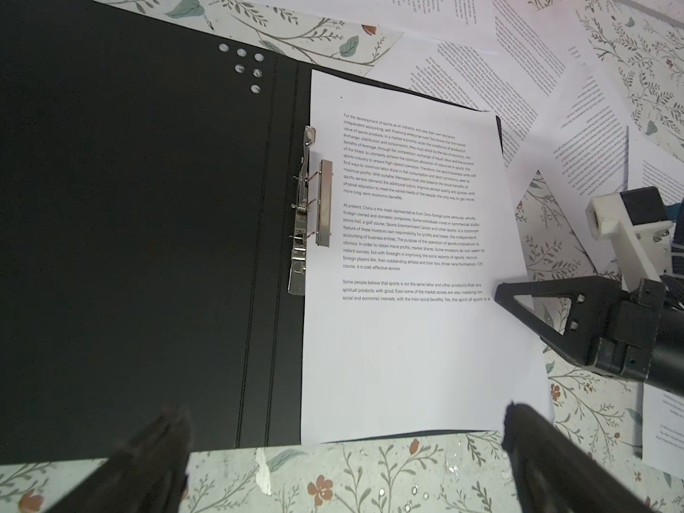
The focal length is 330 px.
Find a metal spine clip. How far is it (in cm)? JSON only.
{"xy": [324, 193], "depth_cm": 27.5}
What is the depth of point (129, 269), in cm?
23.2
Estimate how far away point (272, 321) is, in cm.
25.6
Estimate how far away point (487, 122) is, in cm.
37.1
